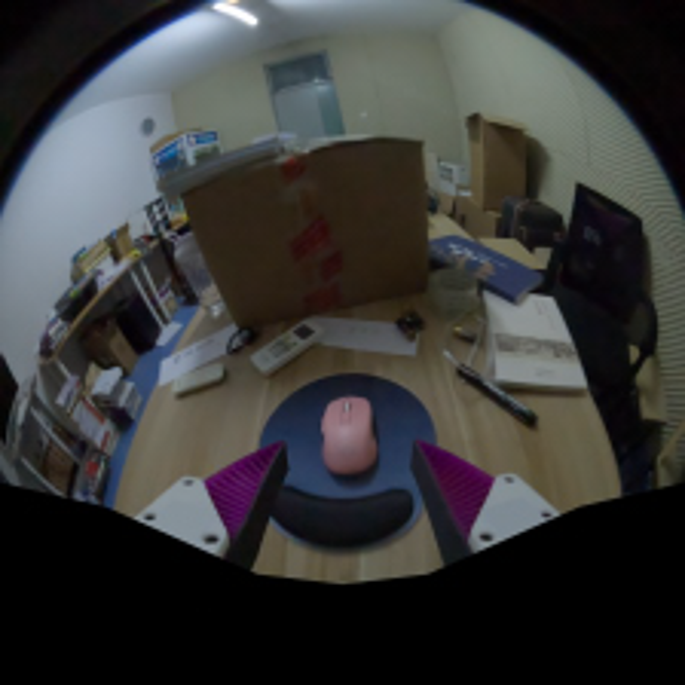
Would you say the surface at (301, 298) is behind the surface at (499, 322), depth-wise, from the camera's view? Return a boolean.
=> true
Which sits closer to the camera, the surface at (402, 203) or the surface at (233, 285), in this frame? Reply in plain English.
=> The surface at (402, 203) is the nearer one.
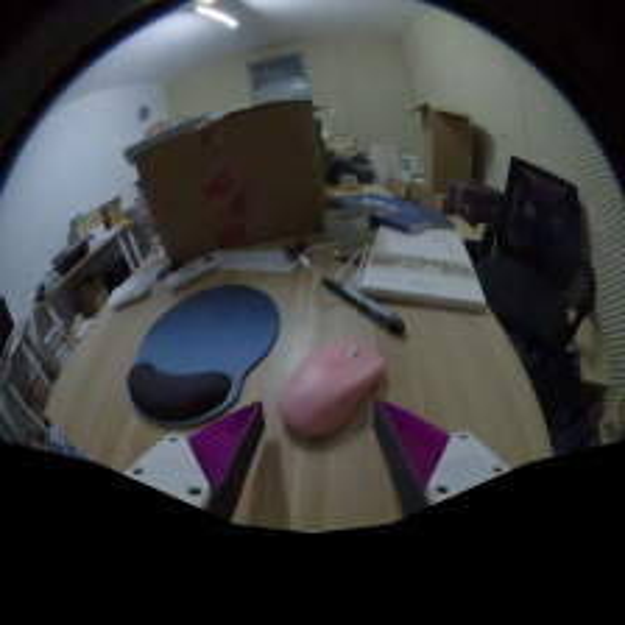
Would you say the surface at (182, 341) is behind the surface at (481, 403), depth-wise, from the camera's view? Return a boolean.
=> true
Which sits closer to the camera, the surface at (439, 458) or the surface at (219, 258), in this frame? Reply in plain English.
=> The surface at (439, 458) is the nearer one.
